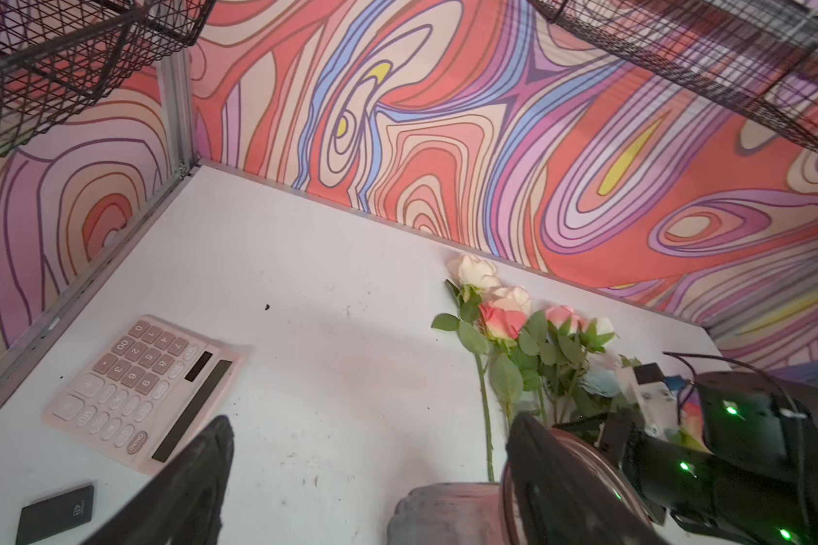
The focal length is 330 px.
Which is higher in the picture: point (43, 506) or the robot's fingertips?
The robot's fingertips.
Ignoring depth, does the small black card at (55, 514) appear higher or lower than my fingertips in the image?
Lower.
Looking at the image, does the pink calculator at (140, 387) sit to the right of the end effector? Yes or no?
No.
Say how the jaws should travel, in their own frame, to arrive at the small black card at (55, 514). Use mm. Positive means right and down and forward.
-255, 214, 90
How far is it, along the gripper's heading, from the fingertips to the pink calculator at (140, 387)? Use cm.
18
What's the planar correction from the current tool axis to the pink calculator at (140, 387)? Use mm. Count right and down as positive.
-226, 175
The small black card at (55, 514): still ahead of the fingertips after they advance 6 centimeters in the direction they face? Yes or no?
Yes.
